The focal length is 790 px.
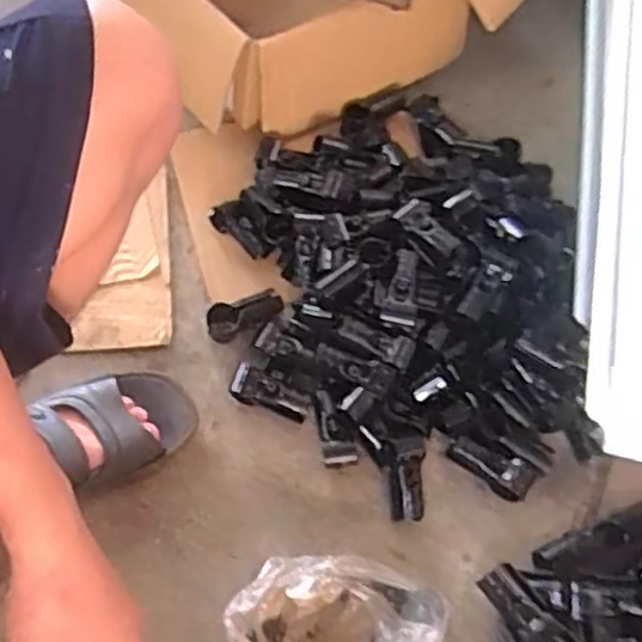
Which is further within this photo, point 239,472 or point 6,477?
point 239,472

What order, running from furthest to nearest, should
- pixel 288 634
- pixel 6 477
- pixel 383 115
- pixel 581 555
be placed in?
pixel 383 115 → pixel 581 555 → pixel 288 634 → pixel 6 477

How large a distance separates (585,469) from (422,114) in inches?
17.80

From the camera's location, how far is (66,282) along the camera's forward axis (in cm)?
50.2

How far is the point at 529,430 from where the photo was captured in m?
0.811

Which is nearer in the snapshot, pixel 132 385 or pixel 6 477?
pixel 6 477

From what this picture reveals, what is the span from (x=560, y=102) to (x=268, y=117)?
373mm

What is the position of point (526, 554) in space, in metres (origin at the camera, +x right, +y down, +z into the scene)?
(0.191, 0.224, 0.777)

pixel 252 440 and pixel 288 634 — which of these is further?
pixel 252 440

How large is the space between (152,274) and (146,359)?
3.90 inches

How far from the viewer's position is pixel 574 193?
103.4cm

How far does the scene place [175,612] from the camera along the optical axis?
0.695 meters

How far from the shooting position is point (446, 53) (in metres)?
1.018

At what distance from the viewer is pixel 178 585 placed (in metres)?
0.707

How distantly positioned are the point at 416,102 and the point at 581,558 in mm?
551

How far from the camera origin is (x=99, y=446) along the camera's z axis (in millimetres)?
706

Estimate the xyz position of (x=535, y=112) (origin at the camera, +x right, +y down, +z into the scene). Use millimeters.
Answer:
(262, -259, 1055)

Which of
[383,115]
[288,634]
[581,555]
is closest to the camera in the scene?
[288,634]

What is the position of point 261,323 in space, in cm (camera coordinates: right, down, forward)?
(-6.7, 0.4, 84.1)

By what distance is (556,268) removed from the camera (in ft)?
2.855

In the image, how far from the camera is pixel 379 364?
784mm

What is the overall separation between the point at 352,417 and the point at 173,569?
0.223m

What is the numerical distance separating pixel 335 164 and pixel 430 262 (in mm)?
181
